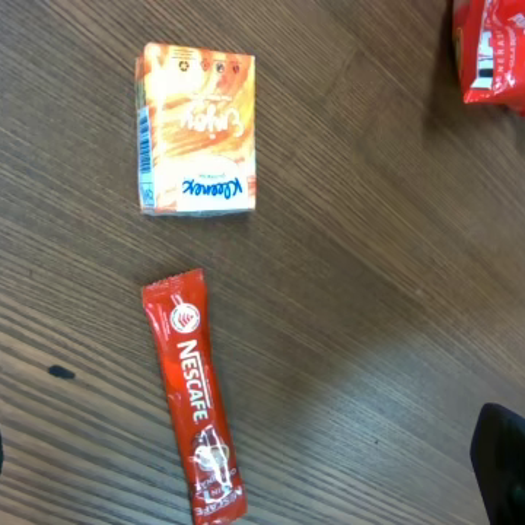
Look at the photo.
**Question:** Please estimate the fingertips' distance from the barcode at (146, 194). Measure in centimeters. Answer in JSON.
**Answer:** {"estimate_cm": 14.7}

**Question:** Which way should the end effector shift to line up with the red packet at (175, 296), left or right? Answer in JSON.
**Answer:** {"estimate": "left"}

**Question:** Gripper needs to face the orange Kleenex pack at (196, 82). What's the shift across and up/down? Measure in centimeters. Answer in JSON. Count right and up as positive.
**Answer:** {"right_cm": -1.8, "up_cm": 5.2}

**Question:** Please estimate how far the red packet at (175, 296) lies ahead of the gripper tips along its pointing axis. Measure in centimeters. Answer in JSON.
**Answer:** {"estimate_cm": 13.7}

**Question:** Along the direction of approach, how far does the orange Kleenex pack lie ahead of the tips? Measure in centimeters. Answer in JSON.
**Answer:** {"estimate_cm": 15.6}

